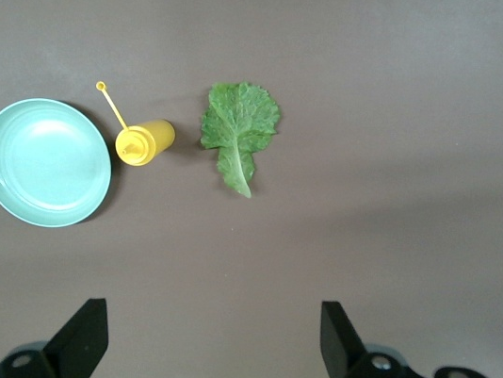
jaw alignment to the yellow squeeze bottle @ [145, 142] (cm; count right and down as positive) ... -9.8, -6.9
the green lettuce leaf @ [240, 128] forward offset from the fingertips along the tool axis (cm) ... 39.4
TCP lateral offset to the green lettuce leaf @ [240, 128] (cm; positive means right) ... +1.3
fingertip plane to the yellow squeeze bottle @ [145, 142] (cm) ... 26.7
